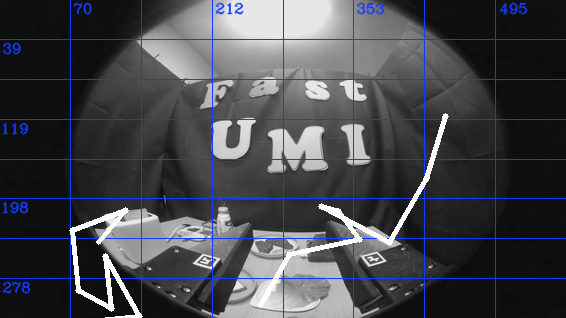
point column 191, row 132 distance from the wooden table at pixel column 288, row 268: 46.4 inches
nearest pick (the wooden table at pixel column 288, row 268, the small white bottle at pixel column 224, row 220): the wooden table
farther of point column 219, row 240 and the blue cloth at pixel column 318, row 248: the blue cloth at pixel column 318, row 248
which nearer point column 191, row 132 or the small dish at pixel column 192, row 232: the small dish at pixel column 192, row 232
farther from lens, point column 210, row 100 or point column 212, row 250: point column 210, row 100
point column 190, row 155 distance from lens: 36.7 inches
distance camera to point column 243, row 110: 39.8 inches
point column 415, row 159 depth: 25.4 inches
